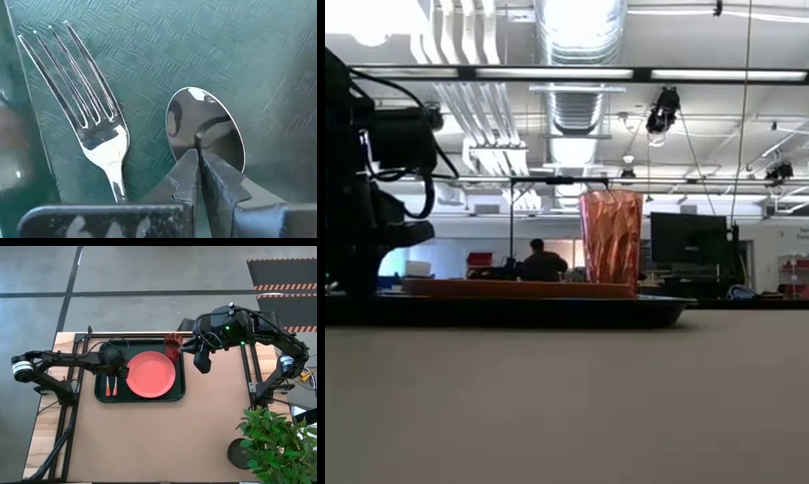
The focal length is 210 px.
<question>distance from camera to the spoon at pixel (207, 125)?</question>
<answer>11.4cm</answer>
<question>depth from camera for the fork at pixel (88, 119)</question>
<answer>12.1cm</answer>
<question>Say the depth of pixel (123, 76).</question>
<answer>12.2cm</answer>
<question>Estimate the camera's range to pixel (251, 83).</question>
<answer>11.7cm</answer>
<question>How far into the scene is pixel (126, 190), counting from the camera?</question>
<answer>12.0cm</answer>
